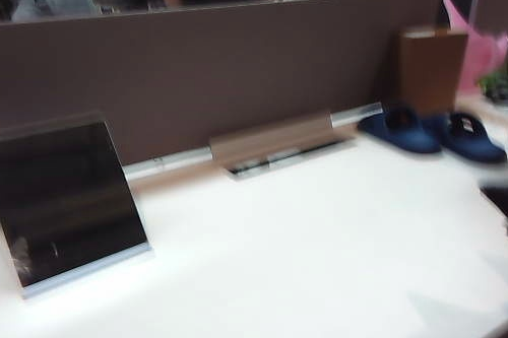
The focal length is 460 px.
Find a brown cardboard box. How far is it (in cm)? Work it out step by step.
Pixel: (431, 53)
Opposite edges: (399, 72), (460, 72)
Size in pixels = 460 - 399 = 61 px
True size: about 16.5 cm
Distance = focal length * true size / size in pixels = 460 * 16.5 / 61 = 124.4 cm
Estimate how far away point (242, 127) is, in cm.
109.8
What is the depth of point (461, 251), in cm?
72.0
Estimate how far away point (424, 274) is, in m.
0.669
